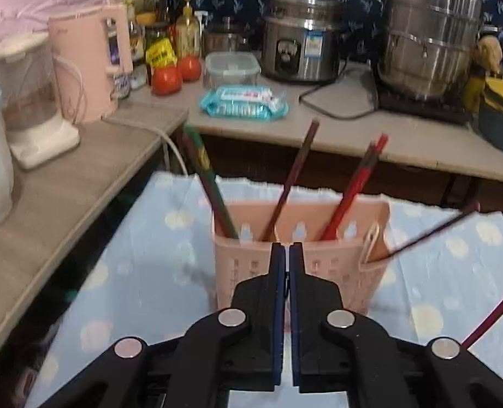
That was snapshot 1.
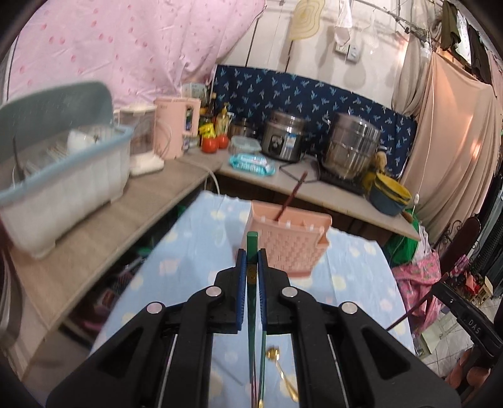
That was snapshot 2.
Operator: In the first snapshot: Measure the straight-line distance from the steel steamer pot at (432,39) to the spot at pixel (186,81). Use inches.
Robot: 27.1 inches.
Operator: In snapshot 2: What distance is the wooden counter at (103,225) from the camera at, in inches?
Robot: 13.6 inches.
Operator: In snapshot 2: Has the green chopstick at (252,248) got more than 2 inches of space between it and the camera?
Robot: Yes.
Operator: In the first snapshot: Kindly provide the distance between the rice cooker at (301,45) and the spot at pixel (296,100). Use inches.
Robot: 6.3 inches.
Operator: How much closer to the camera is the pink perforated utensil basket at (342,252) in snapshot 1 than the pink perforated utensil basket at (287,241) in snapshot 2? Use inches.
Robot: 2.4 inches.
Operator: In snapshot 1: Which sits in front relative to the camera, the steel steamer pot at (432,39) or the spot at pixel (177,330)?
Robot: The spot at pixel (177,330).
